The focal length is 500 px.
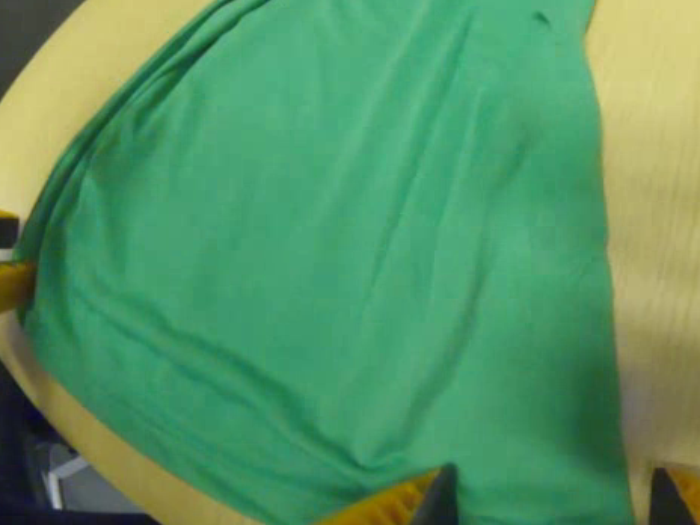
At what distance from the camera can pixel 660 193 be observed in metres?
0.14

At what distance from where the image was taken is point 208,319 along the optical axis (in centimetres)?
18.8

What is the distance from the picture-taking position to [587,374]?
126mm

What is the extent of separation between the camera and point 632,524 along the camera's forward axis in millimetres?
105

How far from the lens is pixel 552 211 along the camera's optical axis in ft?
0.48

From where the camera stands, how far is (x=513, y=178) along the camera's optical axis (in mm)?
156

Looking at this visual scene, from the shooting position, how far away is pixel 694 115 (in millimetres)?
141

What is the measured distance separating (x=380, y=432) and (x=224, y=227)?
11.2 cm

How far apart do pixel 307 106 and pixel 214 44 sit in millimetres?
106

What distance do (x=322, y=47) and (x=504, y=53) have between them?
0.09 metres

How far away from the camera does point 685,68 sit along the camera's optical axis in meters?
0.15

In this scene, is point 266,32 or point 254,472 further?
point 266,32

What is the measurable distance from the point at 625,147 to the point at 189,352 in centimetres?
18.9

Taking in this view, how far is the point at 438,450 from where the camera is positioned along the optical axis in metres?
0.14

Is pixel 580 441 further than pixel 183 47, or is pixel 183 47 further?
pixel 183 47

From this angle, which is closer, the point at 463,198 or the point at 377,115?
the point at 463,198

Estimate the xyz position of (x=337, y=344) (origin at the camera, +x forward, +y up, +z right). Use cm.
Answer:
(16.2, -3.1, -0.5)

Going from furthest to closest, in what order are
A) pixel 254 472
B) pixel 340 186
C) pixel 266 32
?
pixel 266 32
pixel 340 186
pixel 254 472

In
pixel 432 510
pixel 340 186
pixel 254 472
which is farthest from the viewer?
pixel 340 186

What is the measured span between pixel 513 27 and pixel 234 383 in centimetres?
20.2

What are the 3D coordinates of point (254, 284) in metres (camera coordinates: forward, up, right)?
(0.184, -0.009, -0.038)

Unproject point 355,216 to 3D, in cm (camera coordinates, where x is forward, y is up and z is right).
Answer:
(17.6, 1.8, 0.1)

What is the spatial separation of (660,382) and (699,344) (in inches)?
0.73
